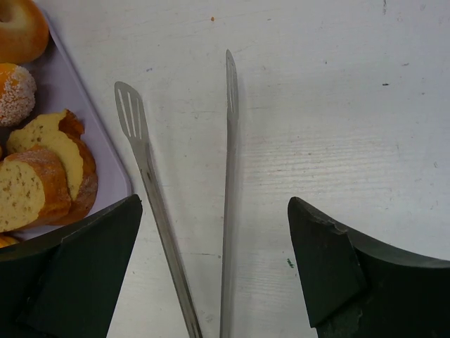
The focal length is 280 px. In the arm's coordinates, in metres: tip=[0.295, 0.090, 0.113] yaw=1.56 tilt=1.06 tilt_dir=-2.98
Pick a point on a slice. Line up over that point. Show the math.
Slice: at (35, 198)
Where the gripper would land: (250, 207)
Gap right in the image ≈ -0.185 m
Gap up in the image ≈ 0.006 m
Image right, in the arm's axes = (cos(yaw), sin(yaw)) = (cos(1.56), sin(1.56)) = (0.011, 1.000)
Image up, in the arm's axes = (-sin(yaw), cos(yaw)) = (-1.000, 0.011)
Move = gap right × image right + gap up × image up = -0.185 × (0.011, 1.000) + 0.006 × (-1.000, 0.011) = (-0.008, -0.185) m
Goal = tip + move = (0.295, 0.090) + (-0.008, -0.185) = (0.287, -0.095) m
Length of the move = √((-0.008)² + (-0.185)²) = 0.185 m
Lined up before the move (within 0.02 m)? 0.185 ≥ 0.02, so no
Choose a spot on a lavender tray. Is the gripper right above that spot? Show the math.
Lavender tray: at (61, 91)
Where the gripper would land: (250, 207)
Gap right in the image ≈ -0.218 m
Gap up in the image ≈ 0.132 m
Image right, in the arm's axes = (cos(yaw), sin(yaw)) = (cos(1.56), sin(1.56)) = (0.011, 1.000)
Image up, in the arm's axes = (-sin(yaw), cos(yaw)) = (-1.000, 0.011)
Move = gap right × image right + gap up × image up = -0.218 × (0.011, 1.000) + 0.132 × (-1.000, 0.011) = (-0.134, -0.217) m
Goal = tip + move = (0.295, 0.090) + (-0.134, -0.217) = (0.161, -0.127) m
Length of the move = √((-0.134)² + (-0.217)²) = 0.255 m
Lined up (within 0.02 m)? 0.255 ≥ 0.02, so no
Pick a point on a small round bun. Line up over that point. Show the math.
Small round bun: at (17, 84)
Where the gripper would land: (250, 207)
Gap right in the image ≈ -0.218 m
Gap up in the image ≈ 0.117 m
Image right, in the arm's axes = (cos(yaw), sin(yaw)) = (cos(1.56), sin(1.56)) = (0.011, 1.000)
Image up, in the arm's axes = (-sin(yaw), cos(yaw)) = (-1.000, 0.011)
Move = gap right × image right + gap up × image up = -0.218 × (0.011, 1.000) + 0.117 × (-1.000, 0.011) = (-0.119, -0.217) m
Goal = tip + move = (0.295, 0.090) + (-0.119, -0.217) = (0.176, -0.127) m
Length of the move = √((-0.119)² + (-0.217)²) = 0.247 m
Lined up before the move (within 0.02 m)? 0.247 ≥ 0.02, so no
